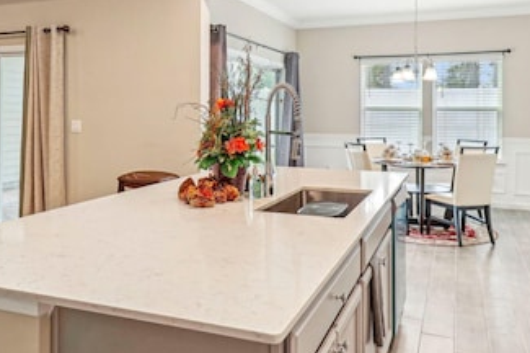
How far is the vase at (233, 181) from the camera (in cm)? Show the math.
Edge pixels: (210, 168), (245, 185)
True size ≈ 19.7 cm
Size in pixels = √((245 - 210)² + (185 - 168)²) = 39 px
Focal length ≈ 510 px
Distance from the camera = focal length × true size / size in pixels = 510 × 19.7 / 39 = 257.6 cm
